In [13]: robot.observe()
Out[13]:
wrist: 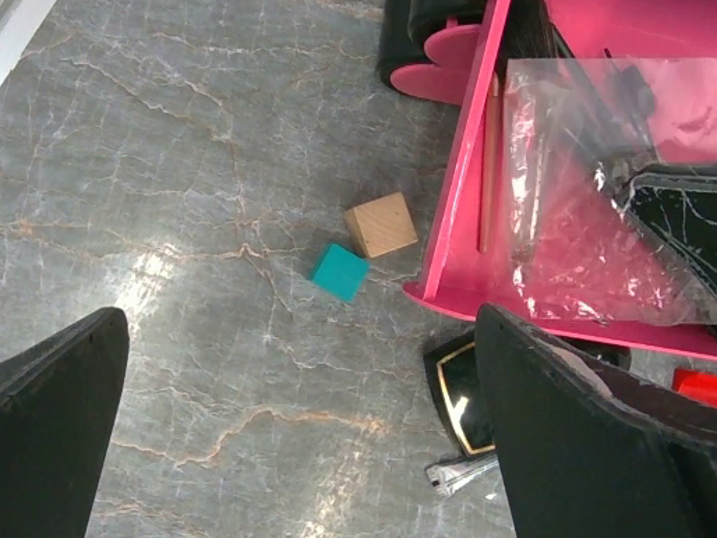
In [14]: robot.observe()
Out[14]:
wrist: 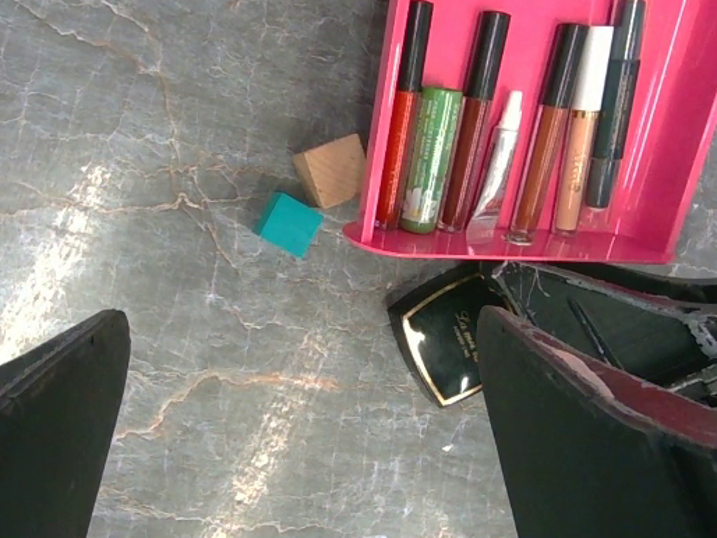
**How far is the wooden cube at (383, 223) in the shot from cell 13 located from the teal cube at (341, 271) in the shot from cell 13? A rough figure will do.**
4 centimeters

